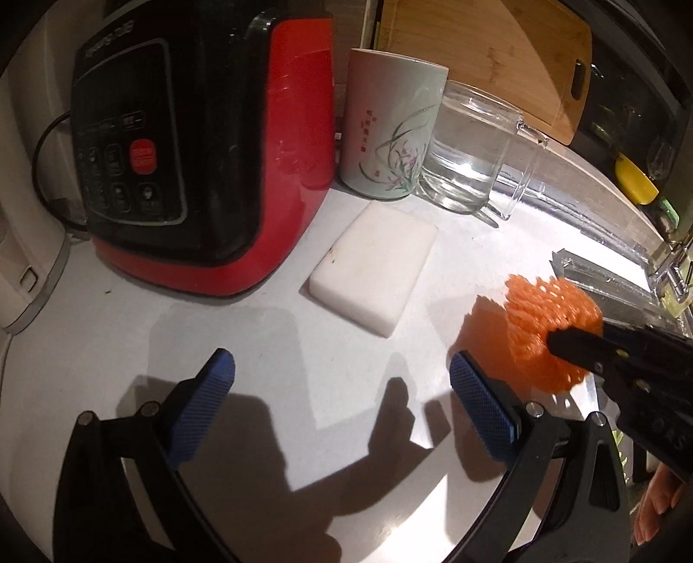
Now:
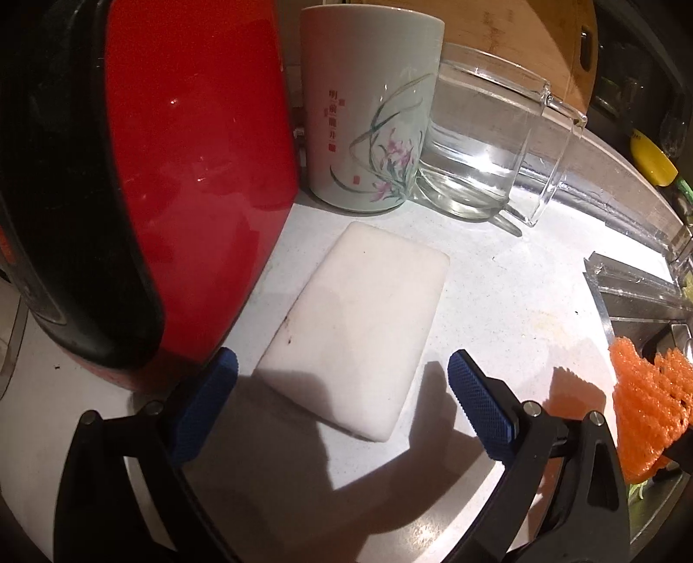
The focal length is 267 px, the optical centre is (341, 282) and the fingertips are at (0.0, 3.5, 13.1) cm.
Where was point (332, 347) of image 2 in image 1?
[359, 268]
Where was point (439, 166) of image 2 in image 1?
[436, 171]
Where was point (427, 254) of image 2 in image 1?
[423, 224]
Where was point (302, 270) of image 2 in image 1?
[338, 227]
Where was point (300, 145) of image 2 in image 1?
[337, 146]
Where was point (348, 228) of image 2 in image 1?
[370, 204]
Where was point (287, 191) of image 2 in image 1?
[326, 177]
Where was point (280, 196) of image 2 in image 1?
[321, 180]
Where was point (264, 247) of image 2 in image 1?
[308, 214]
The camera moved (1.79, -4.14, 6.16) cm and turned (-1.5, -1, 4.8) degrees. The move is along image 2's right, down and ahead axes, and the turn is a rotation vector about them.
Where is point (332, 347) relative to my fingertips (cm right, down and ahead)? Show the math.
Same point in image 1: (359, 268)
Lens distortion: small
With the camera's turn undone = (359, 268) rotated by (1.5, 1, -4.8) degrees = (362, 259)
Shift in y = 259 - 347 = -88 px
Pixels from centre = 259 - 282 = -23 px
Depth = (focal length * move down - pixels from centre * move ahead) / shift = (267 * (-4.14) - (-23) * 6.16) / (-88) = (-1105.38 - (-141.68)) / (-88) = -963.7 / (-88) = 11.0 cm
Right of the camera = (x - centre x) * depth / focal length = (332 - 341) * 11.0 / 267 = -0.4 cm
Down from the camera = (y - centre y) * depth / focal length = (347 - 282) * 11.0 / 267 = 2.7 cm
From the fingertips = (right, down, depth) - fingertips = (-0.4, 2.7, 11.0) - (0.0, 3.5, 13.1) = (-0.4, -0.8, -2.1) cm
Is that point where the fingertips would close? maybe
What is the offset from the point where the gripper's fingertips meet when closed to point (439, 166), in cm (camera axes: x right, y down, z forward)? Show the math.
Same point in image 1: (436, 171)
Lens distortion: too large to triangulate
Estimated depth: about 18.1 cm
Right of the camera: about 7.5 cm
Down from the camera: about -8.9 cm
From the fingertips = (right, down, depth) - fingertips = (7.5, -8.9, 18.1) - (0.0, 3.5, 13.1) = (7.5, -12.4, 5.0) cm
Is that point where the fingertips would close? no
